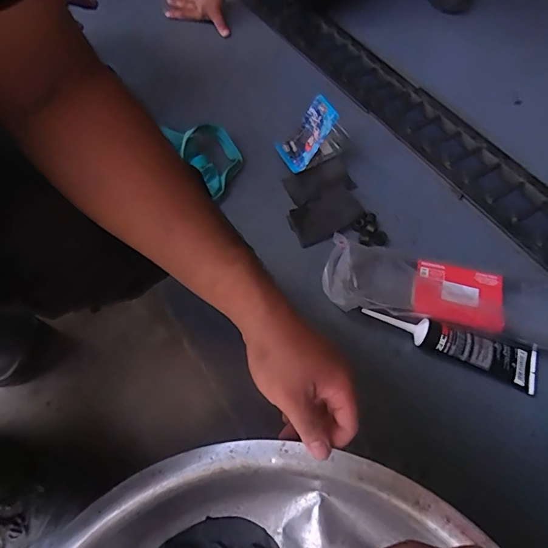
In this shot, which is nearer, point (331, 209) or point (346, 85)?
point (331, 209)

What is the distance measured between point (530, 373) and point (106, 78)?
598 mm

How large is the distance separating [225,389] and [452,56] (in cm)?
87.0

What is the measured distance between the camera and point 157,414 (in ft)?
1.88

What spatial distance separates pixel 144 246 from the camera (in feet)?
1.14

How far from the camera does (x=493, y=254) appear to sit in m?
0.66

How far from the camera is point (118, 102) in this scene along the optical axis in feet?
1.07

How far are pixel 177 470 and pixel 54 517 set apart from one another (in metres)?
0.19

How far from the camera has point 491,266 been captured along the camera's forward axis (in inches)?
25.37

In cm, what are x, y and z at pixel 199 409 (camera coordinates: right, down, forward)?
(-10.0, 18.2, 57.2)

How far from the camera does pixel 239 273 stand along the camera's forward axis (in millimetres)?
337

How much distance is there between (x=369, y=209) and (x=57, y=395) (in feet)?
1.80

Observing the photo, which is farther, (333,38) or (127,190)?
(333,38)

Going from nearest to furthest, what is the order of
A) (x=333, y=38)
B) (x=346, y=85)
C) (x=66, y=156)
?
1. (x=66, y=156)
2. (x=346, y=85)
3. (x=333, y=38)

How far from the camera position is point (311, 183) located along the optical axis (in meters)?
0.73

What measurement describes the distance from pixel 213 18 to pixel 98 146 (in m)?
0.77

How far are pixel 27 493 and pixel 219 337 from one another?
277mm

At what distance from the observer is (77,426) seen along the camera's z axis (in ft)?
1.84

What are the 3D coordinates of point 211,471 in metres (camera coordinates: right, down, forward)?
(-0.054, 0.169, 0.365)

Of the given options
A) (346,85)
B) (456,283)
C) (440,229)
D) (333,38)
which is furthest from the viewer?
(333,38)

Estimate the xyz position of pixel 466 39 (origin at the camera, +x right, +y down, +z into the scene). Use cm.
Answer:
(42.7, -52.0, 94.3)

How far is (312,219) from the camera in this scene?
699 mm
